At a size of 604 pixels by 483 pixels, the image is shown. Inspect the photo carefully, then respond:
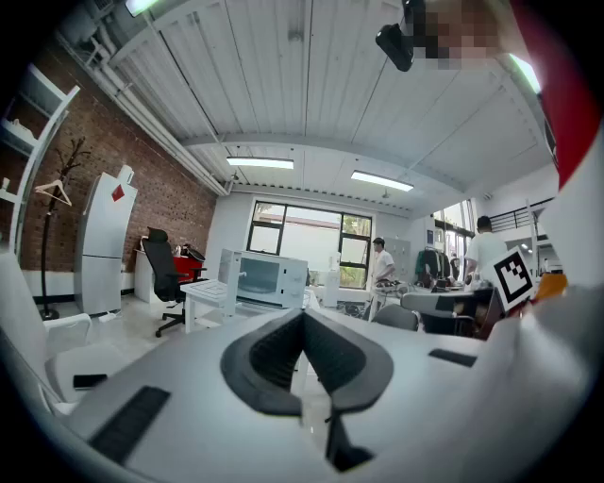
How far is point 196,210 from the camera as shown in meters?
2.770

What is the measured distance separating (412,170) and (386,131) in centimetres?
81.3

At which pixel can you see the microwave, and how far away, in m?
[269, 278], 0.670 m

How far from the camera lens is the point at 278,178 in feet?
10.238

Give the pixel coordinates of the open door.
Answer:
(226, 266)

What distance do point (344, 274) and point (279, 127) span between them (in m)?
3.510

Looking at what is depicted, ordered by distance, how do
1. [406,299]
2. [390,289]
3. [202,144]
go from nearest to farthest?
[406,299] → [390,289] → [202,144]

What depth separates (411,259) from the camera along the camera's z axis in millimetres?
3590

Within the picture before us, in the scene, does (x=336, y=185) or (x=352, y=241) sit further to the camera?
(x=352, y=241)

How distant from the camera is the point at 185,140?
5.784ft

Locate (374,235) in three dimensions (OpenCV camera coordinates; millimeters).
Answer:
(1948, -170, 3657)

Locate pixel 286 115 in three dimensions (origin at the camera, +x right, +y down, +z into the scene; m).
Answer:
(-0.214, -1.648, 1.497)

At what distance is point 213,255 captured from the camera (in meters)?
3.273

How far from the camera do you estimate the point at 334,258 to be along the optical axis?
3.215m

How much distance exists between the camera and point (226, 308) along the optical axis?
39.1 centimetres

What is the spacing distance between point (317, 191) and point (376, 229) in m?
1.899

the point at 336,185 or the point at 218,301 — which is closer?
the point at 218,301

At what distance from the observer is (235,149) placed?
216.4 centimetres

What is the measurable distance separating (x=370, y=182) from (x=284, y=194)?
2.054 m
